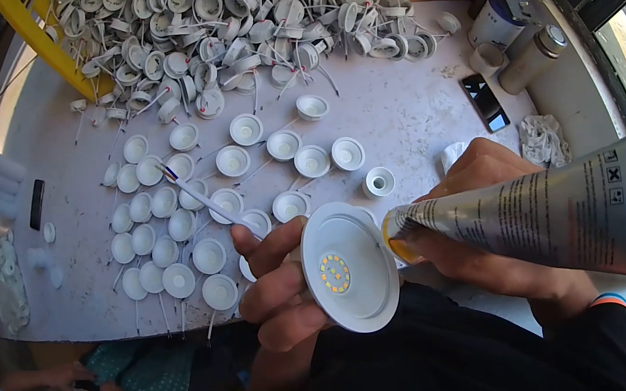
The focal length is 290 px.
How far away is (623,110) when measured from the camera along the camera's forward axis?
34.7 cm

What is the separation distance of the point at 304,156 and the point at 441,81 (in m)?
0.399

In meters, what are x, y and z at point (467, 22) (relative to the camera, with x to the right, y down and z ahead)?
(0.450, -0.526, 0.663)

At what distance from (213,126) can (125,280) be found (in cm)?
42.7

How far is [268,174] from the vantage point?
23.95 inches

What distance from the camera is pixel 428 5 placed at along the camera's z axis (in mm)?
700

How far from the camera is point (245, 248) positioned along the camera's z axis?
159mm

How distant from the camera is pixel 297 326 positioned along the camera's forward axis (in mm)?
122

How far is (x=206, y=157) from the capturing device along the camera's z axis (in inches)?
24.68

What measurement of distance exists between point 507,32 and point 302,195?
2.187 feet

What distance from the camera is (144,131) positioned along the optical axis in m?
0.650

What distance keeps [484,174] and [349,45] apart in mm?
623

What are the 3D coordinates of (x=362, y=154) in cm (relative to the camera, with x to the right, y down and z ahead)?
(10.2, -8.5, 59.0)

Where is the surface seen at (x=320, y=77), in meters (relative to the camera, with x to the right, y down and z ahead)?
(0.012, -0.277, 0.641)

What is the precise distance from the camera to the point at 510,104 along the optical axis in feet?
2.012

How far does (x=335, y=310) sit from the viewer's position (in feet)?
0.398

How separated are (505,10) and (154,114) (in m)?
0.914
